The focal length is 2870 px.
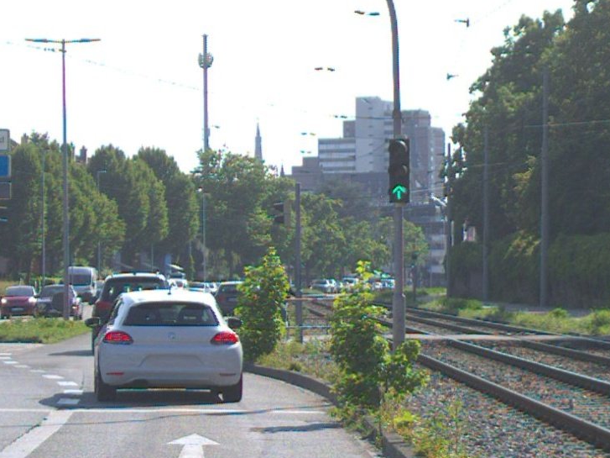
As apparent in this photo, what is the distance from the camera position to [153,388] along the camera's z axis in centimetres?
3430

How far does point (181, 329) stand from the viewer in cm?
3438

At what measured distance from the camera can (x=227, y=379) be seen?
34353 mm

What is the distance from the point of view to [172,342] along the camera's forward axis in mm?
34381

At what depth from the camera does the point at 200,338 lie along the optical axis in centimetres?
3439

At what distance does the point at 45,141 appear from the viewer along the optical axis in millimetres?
62907

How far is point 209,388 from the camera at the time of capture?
112ft

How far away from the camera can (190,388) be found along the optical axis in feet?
112
